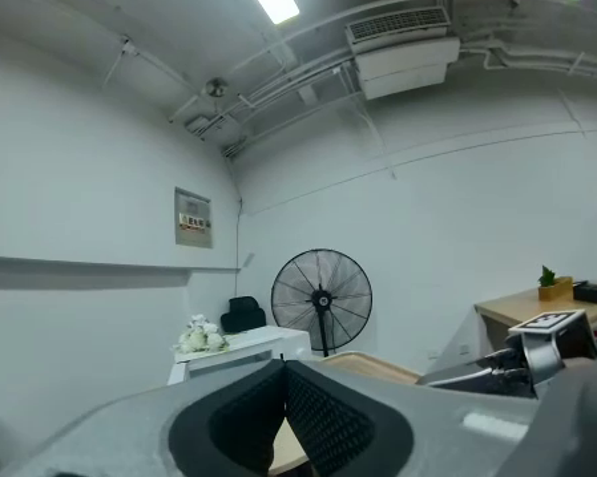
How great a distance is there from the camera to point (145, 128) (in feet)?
4.79

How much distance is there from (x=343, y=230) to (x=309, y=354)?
4.935 feet

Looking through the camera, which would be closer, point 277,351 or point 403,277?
point 277,351

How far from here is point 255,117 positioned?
245.1cm

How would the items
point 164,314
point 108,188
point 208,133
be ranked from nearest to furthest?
point 108,188 → point 164,314 → point 208,133

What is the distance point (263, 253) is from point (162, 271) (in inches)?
43.86

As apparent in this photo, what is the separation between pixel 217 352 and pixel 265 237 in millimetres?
1855

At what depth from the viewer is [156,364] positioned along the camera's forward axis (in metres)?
1.16

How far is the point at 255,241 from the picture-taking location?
236.6 cm

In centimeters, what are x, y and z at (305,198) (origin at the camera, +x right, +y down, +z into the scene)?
(7.5, -44.2, 222.1)

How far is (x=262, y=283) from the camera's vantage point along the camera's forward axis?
2216 millimetres

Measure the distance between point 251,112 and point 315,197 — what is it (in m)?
1.23

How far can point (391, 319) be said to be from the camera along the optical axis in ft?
5.49

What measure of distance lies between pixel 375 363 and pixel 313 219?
1.94 meters

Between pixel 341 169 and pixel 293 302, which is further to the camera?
pixel 341 169

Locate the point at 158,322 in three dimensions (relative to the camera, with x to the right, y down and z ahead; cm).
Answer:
(-113.1, 66.2, 131.6)

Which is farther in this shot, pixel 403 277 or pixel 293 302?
pixel 403 277

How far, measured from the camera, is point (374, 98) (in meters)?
2.07

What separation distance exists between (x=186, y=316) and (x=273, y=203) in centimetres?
154.6

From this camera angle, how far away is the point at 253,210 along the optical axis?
2464mm

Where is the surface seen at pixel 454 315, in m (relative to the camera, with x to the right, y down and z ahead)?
(1.397, 0.642, 1.476)

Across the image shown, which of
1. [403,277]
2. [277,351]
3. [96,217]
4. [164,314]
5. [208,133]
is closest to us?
[277,351]

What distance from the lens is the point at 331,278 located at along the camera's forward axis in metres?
1.54
